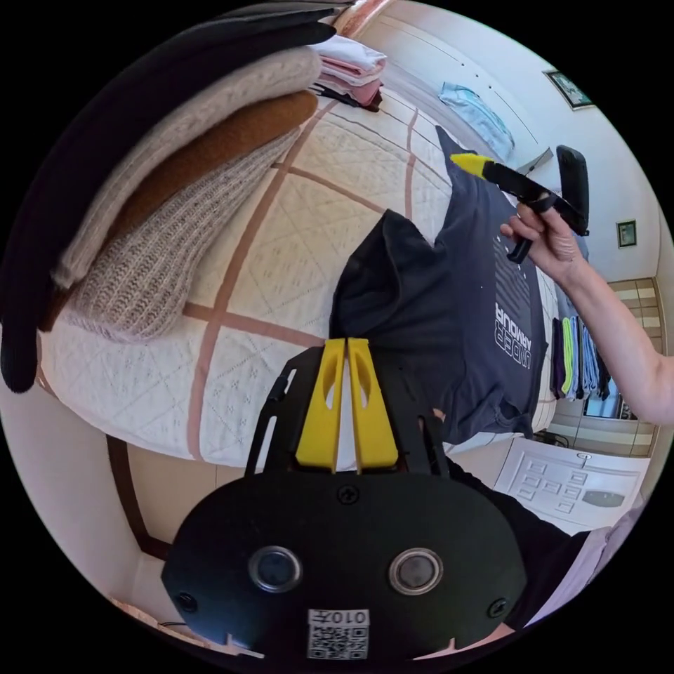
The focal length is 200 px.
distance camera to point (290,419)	2.9 inches
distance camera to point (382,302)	9.5 inches
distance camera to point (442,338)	11.3 inches
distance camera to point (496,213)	18.0 inches
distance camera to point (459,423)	12.0 inches
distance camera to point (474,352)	12.8 inches
